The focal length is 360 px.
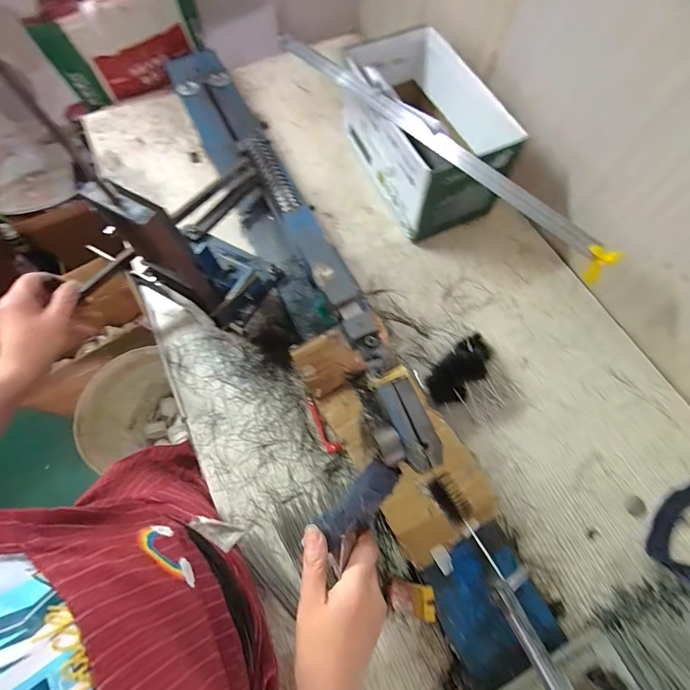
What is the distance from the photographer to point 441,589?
1.200ft

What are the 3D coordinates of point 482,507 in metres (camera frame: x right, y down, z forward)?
(0.150, 0.177, 0.395)

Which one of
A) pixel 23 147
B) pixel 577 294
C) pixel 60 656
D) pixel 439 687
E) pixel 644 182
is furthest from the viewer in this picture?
pixel 23 147

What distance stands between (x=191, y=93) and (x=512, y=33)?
1.776 feet

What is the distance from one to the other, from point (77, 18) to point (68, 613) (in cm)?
88.4

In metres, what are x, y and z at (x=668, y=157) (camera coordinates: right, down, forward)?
(0.349, -0.202, 0.390)

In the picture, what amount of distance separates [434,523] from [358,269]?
1.180 feet

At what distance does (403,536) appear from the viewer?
383 millimetres

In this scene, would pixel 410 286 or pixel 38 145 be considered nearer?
pixel 410 286

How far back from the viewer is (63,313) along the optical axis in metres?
0.431

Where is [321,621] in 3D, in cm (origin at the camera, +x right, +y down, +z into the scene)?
(-1.9, 22.2, 29.0)

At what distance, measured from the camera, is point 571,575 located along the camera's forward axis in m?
0.409

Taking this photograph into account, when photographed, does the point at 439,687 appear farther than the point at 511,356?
No

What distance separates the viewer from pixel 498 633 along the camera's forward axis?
1.176 ft

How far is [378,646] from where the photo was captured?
1.277 feet

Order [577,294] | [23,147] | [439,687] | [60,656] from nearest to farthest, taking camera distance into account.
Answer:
[60,656] < [439,687] < [577,294] < [23,147]

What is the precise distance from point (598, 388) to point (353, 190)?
0.477 meters

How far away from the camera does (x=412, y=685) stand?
372 millimetres

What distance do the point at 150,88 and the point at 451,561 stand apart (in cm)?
97.7

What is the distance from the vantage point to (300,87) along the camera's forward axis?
72.1 cm

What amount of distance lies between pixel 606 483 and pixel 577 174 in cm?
40.6

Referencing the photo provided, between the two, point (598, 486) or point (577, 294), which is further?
point (577, 294)

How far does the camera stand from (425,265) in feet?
1.833
